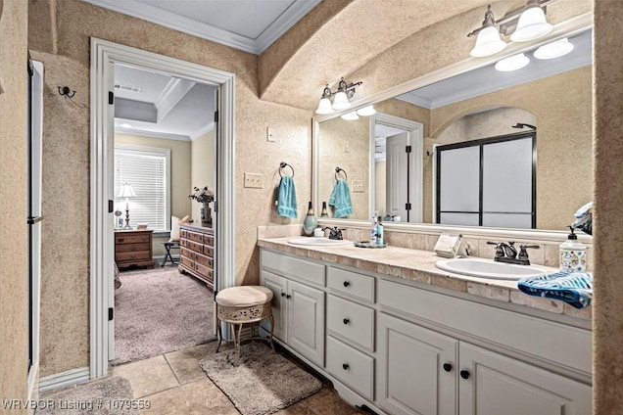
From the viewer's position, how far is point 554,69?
1.55 meters

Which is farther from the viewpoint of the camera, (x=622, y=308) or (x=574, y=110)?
(x=574, y=110)

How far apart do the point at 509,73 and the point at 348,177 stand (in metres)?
1.38

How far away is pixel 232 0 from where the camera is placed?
2199mm

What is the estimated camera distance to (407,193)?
2271mm

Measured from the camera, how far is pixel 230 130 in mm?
2649

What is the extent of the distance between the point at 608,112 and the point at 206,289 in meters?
4.35

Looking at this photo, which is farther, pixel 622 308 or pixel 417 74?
pixel 417 74

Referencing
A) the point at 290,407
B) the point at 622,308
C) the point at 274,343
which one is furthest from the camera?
the point at 274,343

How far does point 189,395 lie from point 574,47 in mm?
2650

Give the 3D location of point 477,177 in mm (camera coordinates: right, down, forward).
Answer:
(929, -167, 1854)

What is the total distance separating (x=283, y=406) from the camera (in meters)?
1.80

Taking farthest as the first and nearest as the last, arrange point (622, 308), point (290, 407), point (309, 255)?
point (309, 255)
point (290, 407)
point (622, 308)

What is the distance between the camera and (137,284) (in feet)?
14.6

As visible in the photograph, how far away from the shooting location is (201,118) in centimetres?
519

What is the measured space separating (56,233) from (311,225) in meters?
1.81

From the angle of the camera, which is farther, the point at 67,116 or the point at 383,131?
the point at 383,131

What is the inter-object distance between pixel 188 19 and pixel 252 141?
0.98 meters

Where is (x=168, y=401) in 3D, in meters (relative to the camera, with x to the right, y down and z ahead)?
(-0.80, 1.09, 1.86)

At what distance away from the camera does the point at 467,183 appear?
1.90 meters

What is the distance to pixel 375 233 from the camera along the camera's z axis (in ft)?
7.46

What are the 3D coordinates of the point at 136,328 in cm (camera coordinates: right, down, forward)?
(-153, 106, 290)

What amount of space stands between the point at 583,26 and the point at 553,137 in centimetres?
48
